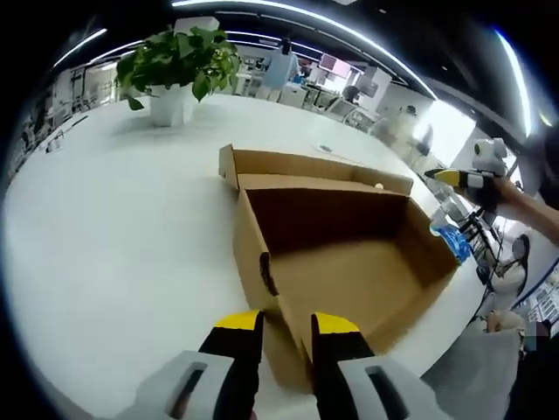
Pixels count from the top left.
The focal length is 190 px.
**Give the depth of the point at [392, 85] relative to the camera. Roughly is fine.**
About 136 in.

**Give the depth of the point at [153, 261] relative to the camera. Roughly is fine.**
About 6 in.

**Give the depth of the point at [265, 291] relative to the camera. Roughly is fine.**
About 4 in.

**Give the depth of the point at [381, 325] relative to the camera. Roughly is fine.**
About 6 in.

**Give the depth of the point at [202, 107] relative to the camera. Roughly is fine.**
About 21 in.

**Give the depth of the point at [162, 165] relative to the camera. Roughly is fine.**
About 10 in.

